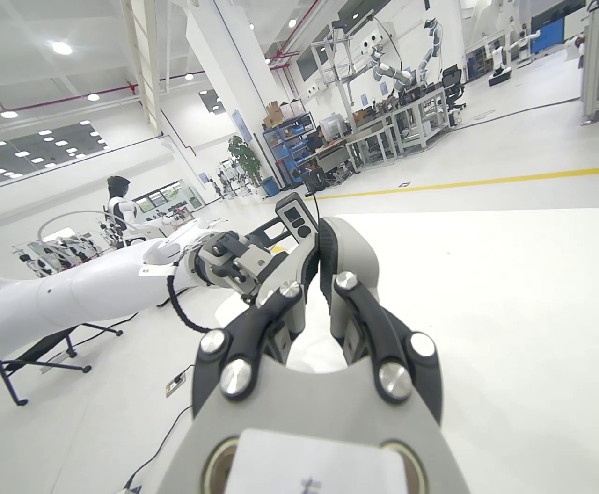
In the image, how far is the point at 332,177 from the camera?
442.3 cm

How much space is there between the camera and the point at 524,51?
5671 mm

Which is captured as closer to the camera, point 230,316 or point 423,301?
point 423,301

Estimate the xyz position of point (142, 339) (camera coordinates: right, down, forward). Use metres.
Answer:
(-1.750, 1.081, 2.084)

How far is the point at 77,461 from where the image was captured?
1.157m

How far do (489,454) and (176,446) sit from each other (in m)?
1.444

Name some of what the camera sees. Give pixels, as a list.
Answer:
- zip tie [317,217]

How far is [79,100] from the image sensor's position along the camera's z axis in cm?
562.6

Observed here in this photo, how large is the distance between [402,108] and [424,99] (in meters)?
0.350

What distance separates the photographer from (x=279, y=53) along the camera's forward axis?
708.1cm

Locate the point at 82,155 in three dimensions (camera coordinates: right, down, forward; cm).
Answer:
(-651.7, -209.4, 577.7)

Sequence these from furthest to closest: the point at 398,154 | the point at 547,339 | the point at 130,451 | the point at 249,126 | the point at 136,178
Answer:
the point at 136,178 > the point at 249,126 > the point at 398,154 > the point at 130,451 > the point at 547,339

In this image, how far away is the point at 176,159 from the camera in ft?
22.625

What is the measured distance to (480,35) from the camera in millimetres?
5626

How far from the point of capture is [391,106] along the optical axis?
3.797 meters

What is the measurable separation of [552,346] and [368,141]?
4632 millimetres

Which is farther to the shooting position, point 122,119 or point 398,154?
point 122,119

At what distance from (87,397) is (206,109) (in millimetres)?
7899
